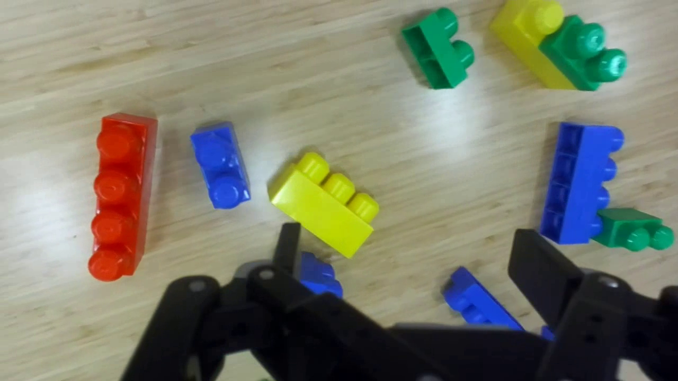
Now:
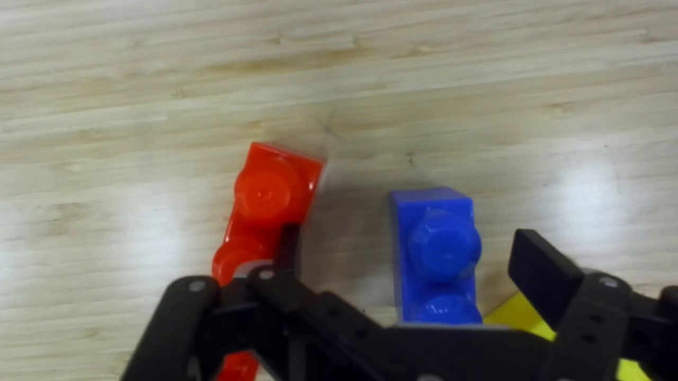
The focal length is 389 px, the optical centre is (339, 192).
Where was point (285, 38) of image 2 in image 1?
[103, 46]
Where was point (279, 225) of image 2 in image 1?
[125, 158]
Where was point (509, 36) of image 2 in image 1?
[240, 29]
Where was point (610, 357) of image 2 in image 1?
on the gripper
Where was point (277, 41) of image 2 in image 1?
[98, 48]
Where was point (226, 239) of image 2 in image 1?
[96, 172]
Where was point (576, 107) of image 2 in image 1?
[288, 65]
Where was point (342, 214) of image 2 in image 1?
[170, 147]
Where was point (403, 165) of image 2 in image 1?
[199, 112]
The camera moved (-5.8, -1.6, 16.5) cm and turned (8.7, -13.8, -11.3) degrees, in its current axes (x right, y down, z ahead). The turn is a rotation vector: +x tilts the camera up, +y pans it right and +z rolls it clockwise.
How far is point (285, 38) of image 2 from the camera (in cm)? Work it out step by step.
Match in image 1: (103, 46)
Lens distortion: small
Corrected for the turn = (103, 46) rotated by (-8.7, 13.8, 11.3) degrees = (246, 92)
Shift in y = 92 − 38 = 54 px
Pixels from centre = 92 − 192 = -100 px
Depth = (focal length × move down − pixels from centre × move ahead) ÷ shift = (389 × (-1.6) − (-100) × 16.5) ÷ 54 = (-622.4 − (-1650)) ÷ 54 = 1027.6 ÷ 54 = 19.0 cm
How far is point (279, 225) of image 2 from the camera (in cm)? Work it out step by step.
Match in image 1: (125, 158)
Lens distortion: small
Corrected for the turn = (125, 158) rotated by (-8.7, 13.8, 11.3) degrees = (239, 189)
Shift in x = 239 − 279 = -40 px
Pixels from centre = 239 − 339 = -100 px
Depth = (focal length × move right − pixels from centre × move ahead) ÷ shift = (389 × (-5.8) − (-100) × 16.5) ÷ (-40) = (-2256.2 − (-1650)) ÷ (-40) = -606.2 ÷ (-40) = 15.2 cm
